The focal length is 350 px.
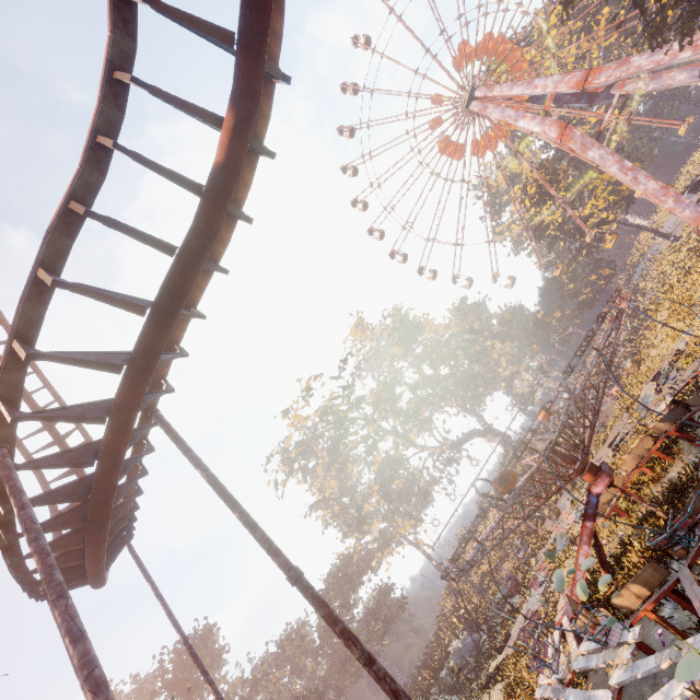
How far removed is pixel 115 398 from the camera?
4.99m

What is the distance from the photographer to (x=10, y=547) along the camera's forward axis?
641 centimetres

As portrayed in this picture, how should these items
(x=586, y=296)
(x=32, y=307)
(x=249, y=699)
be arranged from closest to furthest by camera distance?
(x=32, y=307) < (x=249, y=699) < (x=586, y=296)

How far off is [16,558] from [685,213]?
148 ft

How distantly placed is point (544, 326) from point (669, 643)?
67.2m

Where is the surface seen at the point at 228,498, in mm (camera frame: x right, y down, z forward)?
(-1854, 2253, 5320)

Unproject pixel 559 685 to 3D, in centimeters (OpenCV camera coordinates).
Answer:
(500, 801, 836)

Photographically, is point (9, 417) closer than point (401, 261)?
Yes

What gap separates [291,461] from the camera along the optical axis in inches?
1383

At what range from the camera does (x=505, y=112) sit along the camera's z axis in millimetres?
38156

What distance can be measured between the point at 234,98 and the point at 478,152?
4695 cm

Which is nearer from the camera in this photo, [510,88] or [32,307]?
[32,307]

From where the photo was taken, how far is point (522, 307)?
2810 inches

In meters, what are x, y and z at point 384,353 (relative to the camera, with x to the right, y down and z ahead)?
(4.49, 0.50, 45.62)

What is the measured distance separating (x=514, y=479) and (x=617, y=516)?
8352 mm

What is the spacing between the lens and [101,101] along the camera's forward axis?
3.96 m

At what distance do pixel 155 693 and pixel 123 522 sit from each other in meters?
52.6

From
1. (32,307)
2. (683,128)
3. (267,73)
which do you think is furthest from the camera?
(683,128)

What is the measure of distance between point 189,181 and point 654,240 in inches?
3089

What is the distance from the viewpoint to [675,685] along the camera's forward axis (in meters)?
4.82

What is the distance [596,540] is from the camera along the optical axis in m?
10.4

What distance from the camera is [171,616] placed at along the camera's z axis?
9.91 meters

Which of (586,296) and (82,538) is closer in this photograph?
(82,538)
